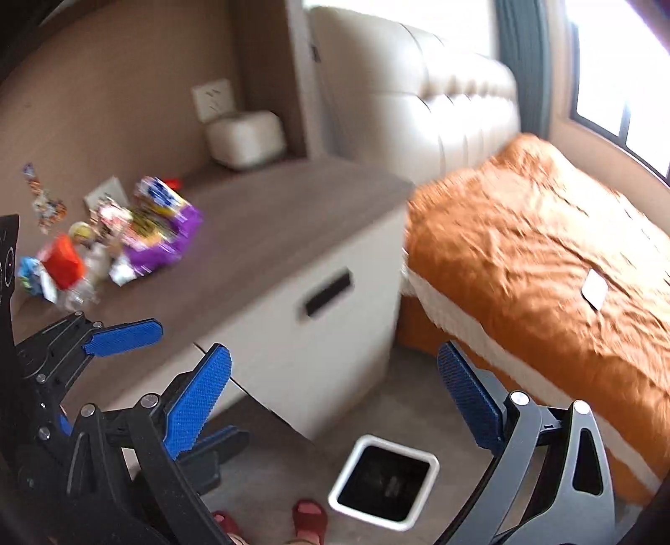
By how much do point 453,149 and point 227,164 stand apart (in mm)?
717

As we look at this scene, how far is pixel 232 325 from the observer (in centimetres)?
23.4

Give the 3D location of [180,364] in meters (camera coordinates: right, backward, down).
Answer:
(-0.135, -0.186, 0.078)

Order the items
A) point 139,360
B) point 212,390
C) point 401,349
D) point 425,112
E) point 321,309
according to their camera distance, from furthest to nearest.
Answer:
1. point 401,349
2. point 425,112
3. point 321,309
4. point 139,360
5. point 212,390

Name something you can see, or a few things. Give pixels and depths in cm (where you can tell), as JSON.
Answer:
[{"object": "red packet", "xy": [63, 260]}, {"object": "small white card", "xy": [595, 289]}, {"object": "orange cover", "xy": [545, 260], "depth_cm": 55.9}, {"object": "cream box", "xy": [245, 138], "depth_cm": 37.4}, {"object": "purple snack wrapper", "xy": [168, 235], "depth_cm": 24.1}]

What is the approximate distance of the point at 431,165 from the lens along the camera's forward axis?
2.260 feet

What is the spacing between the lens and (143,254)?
0.216 meters

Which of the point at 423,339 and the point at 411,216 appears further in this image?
the point at 423,339

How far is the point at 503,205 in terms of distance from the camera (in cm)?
73.8

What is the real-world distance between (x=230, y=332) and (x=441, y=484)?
868mm

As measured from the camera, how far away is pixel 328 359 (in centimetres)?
43.0

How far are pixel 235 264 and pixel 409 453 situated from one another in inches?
22.16

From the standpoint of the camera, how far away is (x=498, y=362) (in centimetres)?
53.8

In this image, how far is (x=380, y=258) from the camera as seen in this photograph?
14.70 inches

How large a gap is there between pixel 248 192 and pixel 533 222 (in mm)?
863

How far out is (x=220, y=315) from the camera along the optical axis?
0.199 metres

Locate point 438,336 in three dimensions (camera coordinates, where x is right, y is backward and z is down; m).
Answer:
(0.304, -0.699, 0.179)

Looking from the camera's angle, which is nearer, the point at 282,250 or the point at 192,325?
the point at 192,325
